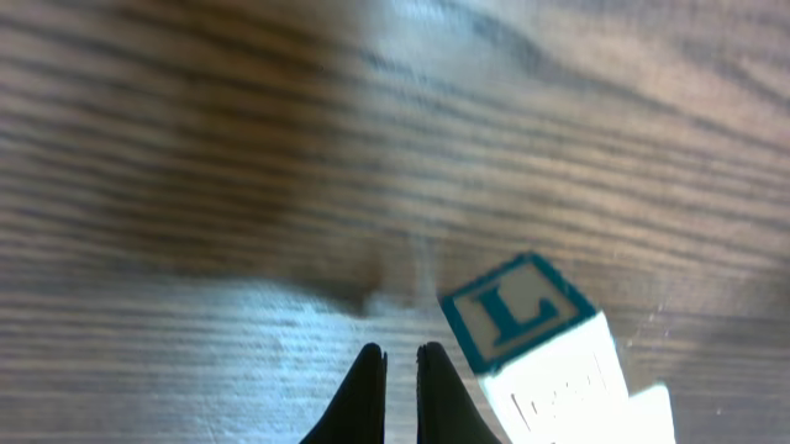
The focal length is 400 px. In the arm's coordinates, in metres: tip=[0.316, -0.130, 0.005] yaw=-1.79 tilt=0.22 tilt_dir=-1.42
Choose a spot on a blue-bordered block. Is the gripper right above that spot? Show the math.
Blue-bordered block: pixel (520, 304)
Where the gripper would land: (382, 327)
Error right in the picture: about 0.031 m
Error up in the picture: about 0.014 m
Picture right, in the arm's axes = (cos(yaw), sin(yaw)) = (cos(-1.79), sin(-1.79)) = (-0.217, -0.976)
Picture up, in the arm's axes = (-sin(yaw), cos(yaw)) = (0.976, -0.217)
Move = error right * picture right + error up * picture up = 0.031 * (-0.217, -0.976) + 0.014 * (0.976, -0.217) = (0.007, -0.033) m
Goal = tip + move = (0.316, -0.130) + (0.007, -0.033) = (0.323, -0.163) m
Length of the move = sqrt(0.007^2 + (-0.033)^2) = 0.034 m
Lined up (within 0.02 m)? 0.034 >= 0.02, so no
